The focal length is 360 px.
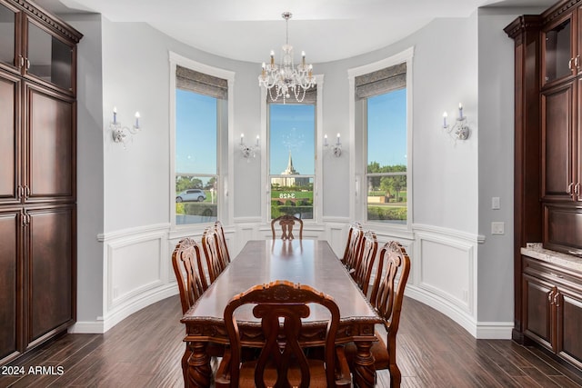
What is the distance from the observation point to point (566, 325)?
8.89ft

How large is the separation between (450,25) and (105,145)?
3.83 m

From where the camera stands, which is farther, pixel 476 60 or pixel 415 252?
pixel 415 252

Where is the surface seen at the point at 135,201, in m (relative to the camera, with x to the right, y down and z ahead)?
(-1.76, 0.08, 4.15)

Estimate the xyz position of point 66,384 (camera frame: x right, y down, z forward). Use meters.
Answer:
(-1.57, 1.34, 2.56)

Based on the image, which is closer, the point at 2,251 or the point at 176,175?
the point at 2,251

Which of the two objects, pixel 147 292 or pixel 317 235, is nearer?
pixel 147 292

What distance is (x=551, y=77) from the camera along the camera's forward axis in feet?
10.4

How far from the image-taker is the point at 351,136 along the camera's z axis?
5.49 metres

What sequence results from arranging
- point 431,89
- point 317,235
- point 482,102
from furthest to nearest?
point 317,235
point 431,89
point 482,102

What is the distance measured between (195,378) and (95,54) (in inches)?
126

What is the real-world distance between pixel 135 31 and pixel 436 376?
14.8 ft

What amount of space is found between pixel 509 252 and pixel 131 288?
3916 mm

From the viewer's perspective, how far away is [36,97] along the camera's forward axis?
9.89 feet

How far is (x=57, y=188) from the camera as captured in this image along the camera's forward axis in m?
3.29

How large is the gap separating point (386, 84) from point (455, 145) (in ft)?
5.58

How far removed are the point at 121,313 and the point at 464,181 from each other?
3.80 metres

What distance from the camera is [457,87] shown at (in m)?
3.82

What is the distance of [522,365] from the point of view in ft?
9.34

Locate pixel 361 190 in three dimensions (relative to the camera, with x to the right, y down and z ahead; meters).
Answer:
(1.06, -0.05, 5.48)

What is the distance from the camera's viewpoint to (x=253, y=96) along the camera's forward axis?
569cm

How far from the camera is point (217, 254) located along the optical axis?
324cm

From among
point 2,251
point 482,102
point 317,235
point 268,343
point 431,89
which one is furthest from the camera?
point 317,235
